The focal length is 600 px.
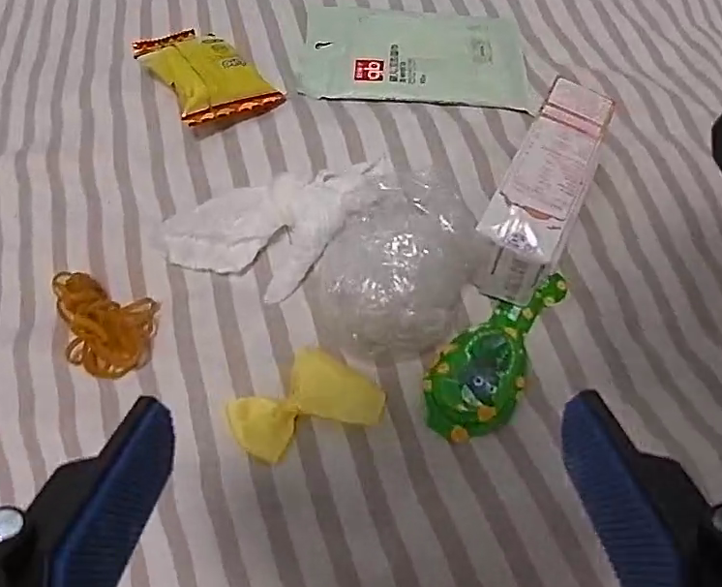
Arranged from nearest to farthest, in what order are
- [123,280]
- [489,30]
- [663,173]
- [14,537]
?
[14,537] → [123,280] → [663,173] → [489,30]

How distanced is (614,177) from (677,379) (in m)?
0.125

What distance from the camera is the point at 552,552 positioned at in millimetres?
220

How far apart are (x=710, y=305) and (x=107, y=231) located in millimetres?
336

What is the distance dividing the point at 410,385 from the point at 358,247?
71 mm

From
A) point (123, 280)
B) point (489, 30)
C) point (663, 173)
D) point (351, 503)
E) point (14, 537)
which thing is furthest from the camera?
point (489, 30)

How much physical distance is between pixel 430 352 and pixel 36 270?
0.217m

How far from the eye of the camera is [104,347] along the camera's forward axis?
0.876 ft

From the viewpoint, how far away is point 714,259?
0.300 m

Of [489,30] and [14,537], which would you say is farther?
[489,30]

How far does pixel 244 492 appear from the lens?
0.808ft

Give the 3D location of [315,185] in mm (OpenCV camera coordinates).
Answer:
(-24, -57, 309)

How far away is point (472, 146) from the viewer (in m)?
0.334

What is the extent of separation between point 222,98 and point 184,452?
0.637 feet

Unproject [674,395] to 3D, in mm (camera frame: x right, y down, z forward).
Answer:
(155, 53, 264)

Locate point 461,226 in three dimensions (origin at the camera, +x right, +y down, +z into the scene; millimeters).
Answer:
(45, -30, 262)

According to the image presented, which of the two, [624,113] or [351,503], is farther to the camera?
[624,113]

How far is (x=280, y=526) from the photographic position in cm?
23.9

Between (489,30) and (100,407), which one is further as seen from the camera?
(489,30)

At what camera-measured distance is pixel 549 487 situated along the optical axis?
242 mm

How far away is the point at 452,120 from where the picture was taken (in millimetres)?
340

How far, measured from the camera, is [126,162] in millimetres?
324

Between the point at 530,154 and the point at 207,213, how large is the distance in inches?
6.65
